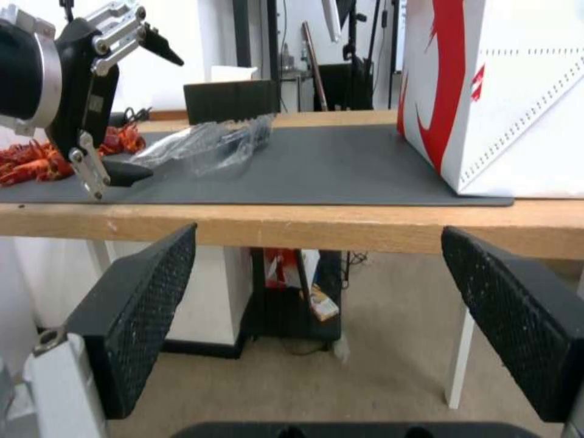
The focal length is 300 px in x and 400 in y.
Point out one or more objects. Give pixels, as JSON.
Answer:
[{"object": "crumpled-looking clear container", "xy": [210, 143]}]

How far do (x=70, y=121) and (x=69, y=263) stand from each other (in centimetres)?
123.9

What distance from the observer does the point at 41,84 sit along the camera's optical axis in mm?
239

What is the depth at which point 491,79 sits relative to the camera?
0.250m

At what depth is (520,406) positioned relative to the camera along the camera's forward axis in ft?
3.298

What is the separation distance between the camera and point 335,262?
62.71 inches

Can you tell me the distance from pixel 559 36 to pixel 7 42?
16.89 inches

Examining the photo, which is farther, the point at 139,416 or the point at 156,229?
the point at 139,416

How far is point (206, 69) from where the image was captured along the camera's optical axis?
91.8cm

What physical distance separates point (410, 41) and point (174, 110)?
75.4 cm

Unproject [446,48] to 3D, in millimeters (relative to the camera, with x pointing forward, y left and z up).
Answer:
(295, -152, 129)

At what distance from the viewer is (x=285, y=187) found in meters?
0.333

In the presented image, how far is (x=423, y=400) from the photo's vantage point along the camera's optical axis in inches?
41.24

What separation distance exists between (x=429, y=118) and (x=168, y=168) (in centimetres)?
34.7

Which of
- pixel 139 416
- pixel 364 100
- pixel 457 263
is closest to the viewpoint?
pixel 457 263

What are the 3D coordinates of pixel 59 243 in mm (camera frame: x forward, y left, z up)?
(1212, 974, -72)

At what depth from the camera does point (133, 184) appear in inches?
14.47

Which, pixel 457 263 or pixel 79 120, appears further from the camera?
pixel 79 120
